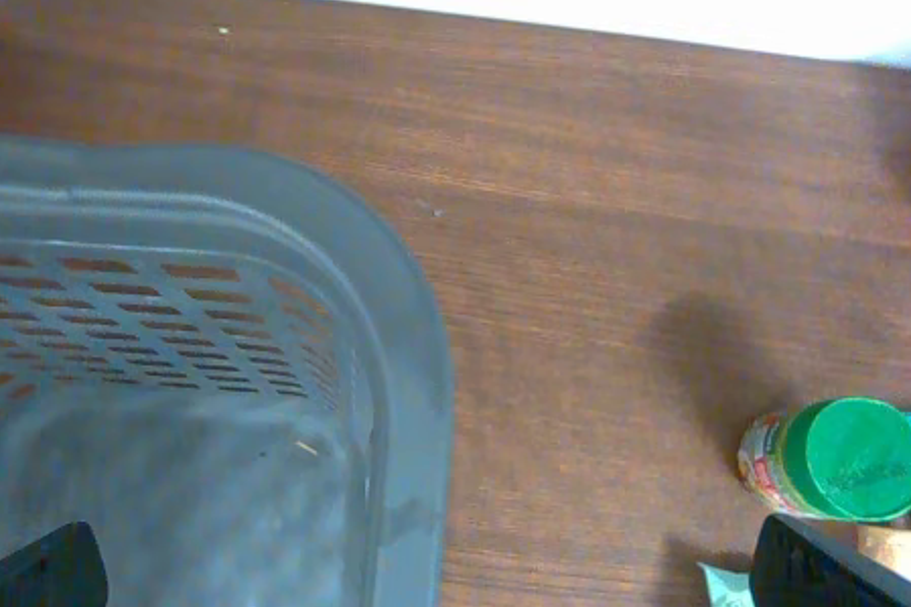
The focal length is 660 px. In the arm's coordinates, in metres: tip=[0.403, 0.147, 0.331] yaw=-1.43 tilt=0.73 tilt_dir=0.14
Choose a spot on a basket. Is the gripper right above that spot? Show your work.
Basket: pixel (116, 342)
Going straight down, the gripper lands at: (428, 539)
Error right in the image ~ -0.149 m
Error up in the image ~ 0.081 m
Image right, in the arm's axes = (cos(yaw), sin(yaw)) = (cos(-1.43), sin(-1.43)) = (0.140, -0.990)
Image up, in the arm's axes = (-sin(yaw), cos(yaw)) = (0.990, 0.140)
Move = error right * image right + error up * image up = -0.149 * (0.140, -0.990) + 0.081 * (0.990, 0.140) = (0.059, 0.159) m
Goal = tip + move = (0.403, 0.147) + (0.059, 0.159) = (0.462, 0.306) m
Distance to move = sqrt(0.059**2 + 0.159**2) = 0.170 m
Lined up (within 0.02 m)? 0.170 >= 0.02, so no
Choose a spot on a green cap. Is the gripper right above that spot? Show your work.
Green cap: pixel (851, 447)
Going straight down, the gripper lands at: (428, 539)
Error right in the image ~ 0.228 m
Error up in the image ~ 0.038 m
Image right, in the arm's axes = (cos(yaw), sin(yaw)) = (cos(-1.43), sin(-1.43)) = (0.140, -0.990)
Image up, in the arm's axes = (-sin(yaw), cos(yaw)) = (0.990, 0.140)
Move = error right * image right + error up * image up = 0.228 * (0.140, -0.990) + 0.038 * (0.990, 0.140) = (0.070, -0.220) m
Goal = tip + move = (0.403, 0.147) + (0.070, -0.220) = (0.473, -0.073) m
Distance to move = sqrt(0.070**2 + (-0.220)**2) = 0.231 m
Lined up (within 0.02 m)? 0.231 >= 0.02, so no
